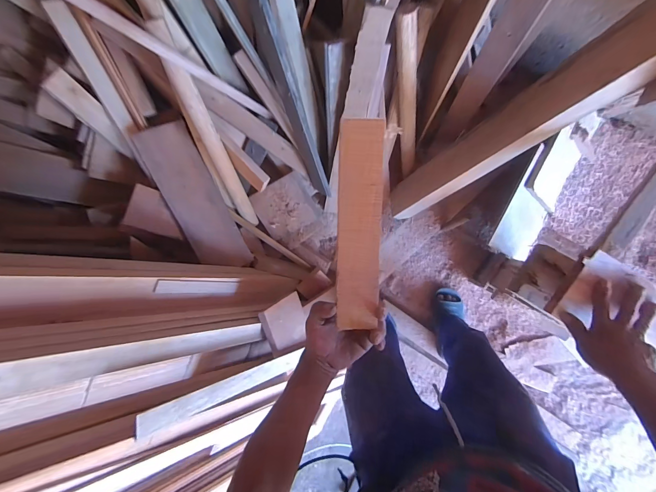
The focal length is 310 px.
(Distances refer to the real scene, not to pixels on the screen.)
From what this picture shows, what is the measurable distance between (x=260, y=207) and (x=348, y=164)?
69.7cm

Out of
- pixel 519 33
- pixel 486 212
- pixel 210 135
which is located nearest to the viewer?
pixel 519 33

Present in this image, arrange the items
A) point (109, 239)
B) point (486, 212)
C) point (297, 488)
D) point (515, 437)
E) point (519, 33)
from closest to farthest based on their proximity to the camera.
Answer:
point (515, 437)
point (519, 33)
point (109, 239)
point (486, 212)
point (297, 488)

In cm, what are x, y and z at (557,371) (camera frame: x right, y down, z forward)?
(91.2, 49.9, 124.6)

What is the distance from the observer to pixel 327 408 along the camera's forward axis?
132.9 cm

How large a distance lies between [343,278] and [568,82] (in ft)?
2.171

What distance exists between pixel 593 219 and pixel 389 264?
73.1 centimetres

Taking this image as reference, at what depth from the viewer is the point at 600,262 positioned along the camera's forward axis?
1.793 ft

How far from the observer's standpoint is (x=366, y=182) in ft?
1.395

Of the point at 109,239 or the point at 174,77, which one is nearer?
the point at 174,77

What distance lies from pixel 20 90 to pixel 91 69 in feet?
0.764

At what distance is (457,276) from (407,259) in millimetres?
209

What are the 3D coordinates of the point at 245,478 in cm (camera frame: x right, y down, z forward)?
(-10.6, 29.9, 40.4)

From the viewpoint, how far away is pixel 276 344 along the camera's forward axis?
897 mm

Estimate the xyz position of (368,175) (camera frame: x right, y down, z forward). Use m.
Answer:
(0.055, -0.095, 0.423)

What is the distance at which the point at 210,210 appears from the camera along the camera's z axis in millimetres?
946

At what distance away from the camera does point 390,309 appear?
126.0cm

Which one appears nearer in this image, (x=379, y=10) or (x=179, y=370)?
(x=379, y=10)

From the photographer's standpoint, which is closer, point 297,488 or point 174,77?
point 174,77

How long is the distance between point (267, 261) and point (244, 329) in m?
0.372

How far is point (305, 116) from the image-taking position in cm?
87.8

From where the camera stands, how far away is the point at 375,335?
432mm

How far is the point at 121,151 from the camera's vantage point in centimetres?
92.7
